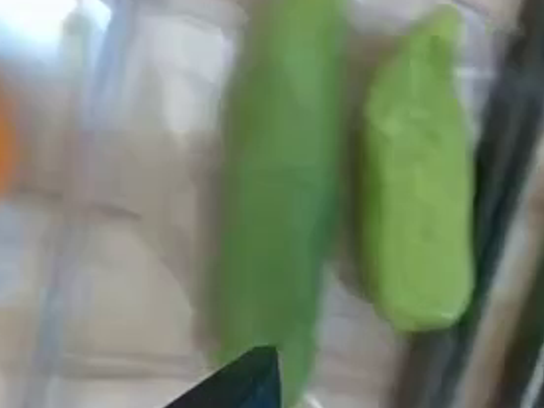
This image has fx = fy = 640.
- viewer distance to the spot at pixel 257,36: 0.26 m
- depth at the spot at pixel 377,395: 0.30 m
- greater camera distance (the spot at pixel 483,312, the spot at pixel 215,105): The spot at pixel 483,312
- measured depth of the spot at pixel 73,288: 0.26 m
